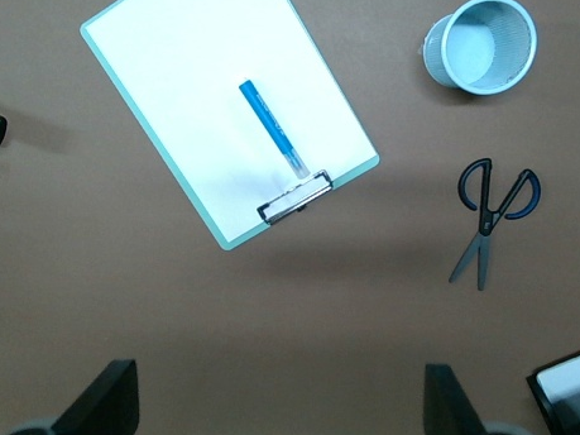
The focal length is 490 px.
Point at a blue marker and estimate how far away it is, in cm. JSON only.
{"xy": [248, 89], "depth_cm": 54.8}
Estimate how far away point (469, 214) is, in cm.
59.0
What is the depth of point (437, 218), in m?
0.592
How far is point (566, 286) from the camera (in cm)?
60.7
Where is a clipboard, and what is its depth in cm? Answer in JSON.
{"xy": [211, 24], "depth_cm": 54.9}
